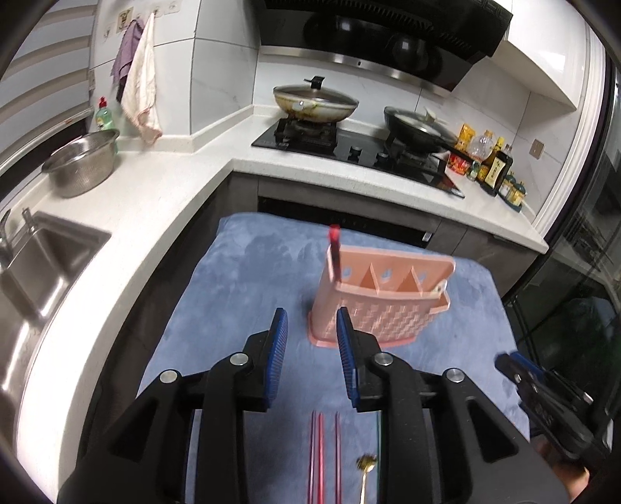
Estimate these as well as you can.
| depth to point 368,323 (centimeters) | 29 |
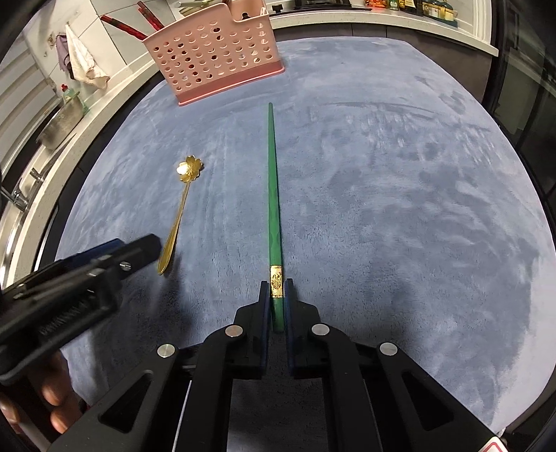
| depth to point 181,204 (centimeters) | 19 |
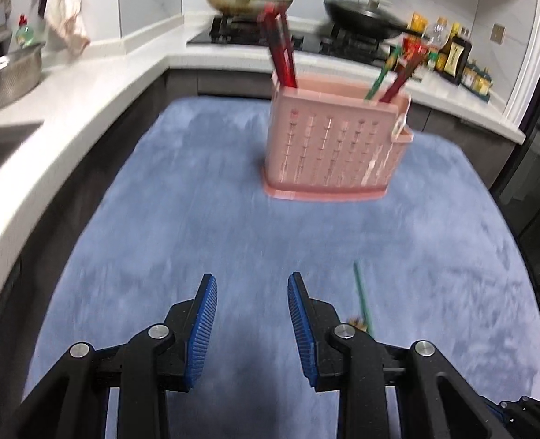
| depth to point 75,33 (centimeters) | 46 |
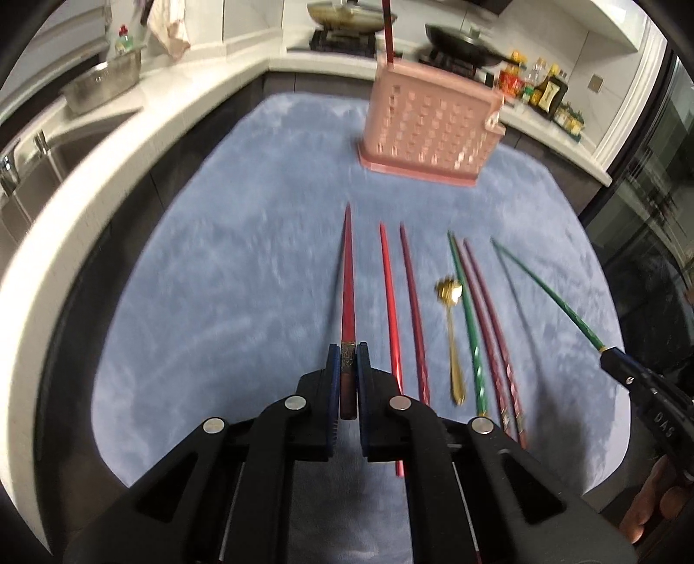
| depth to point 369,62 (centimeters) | 56 |
